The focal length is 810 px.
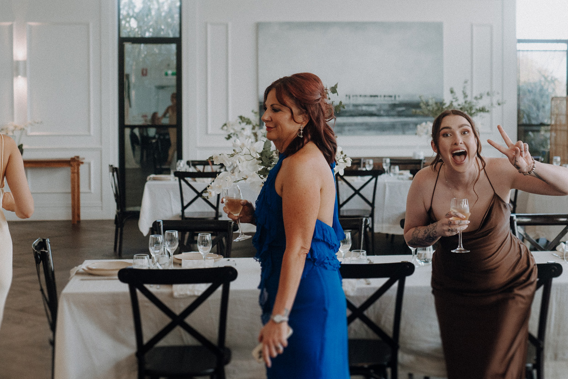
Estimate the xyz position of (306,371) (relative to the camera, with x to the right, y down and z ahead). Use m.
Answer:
(0.08, 0.60, 2.76)

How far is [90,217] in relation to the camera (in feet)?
36.7

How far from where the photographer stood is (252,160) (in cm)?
492

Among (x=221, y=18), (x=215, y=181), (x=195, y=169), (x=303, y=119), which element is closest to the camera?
(x=303, y=119)

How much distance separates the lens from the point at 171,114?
36.5ft

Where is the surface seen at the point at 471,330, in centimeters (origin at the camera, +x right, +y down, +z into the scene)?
(76, 57, 333)

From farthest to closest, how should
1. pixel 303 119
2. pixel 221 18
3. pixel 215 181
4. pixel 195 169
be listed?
pixel 221 18, pixel 195 169, pixel 215 181, pixel 303 119

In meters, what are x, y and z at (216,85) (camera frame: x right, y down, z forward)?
(-0.91, -1.41, 10.94)

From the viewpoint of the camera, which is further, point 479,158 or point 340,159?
point 340,159

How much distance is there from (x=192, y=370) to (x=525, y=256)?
1.49 m

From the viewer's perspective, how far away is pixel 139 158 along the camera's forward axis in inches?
442

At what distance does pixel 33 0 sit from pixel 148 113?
2140mm

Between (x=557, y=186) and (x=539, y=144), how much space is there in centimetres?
842

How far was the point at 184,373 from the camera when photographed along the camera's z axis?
3555 millimetres

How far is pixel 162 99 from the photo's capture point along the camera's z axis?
1108 centimetres

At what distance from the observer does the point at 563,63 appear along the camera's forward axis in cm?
1124

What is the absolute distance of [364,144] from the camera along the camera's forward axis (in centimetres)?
1099

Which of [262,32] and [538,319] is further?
[262,32]

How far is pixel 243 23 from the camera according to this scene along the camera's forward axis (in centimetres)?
1085

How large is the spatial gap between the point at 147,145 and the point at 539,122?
214 inches

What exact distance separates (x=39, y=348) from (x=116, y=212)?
426 cm

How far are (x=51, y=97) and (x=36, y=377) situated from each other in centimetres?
673

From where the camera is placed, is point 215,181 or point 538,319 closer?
point 538,319
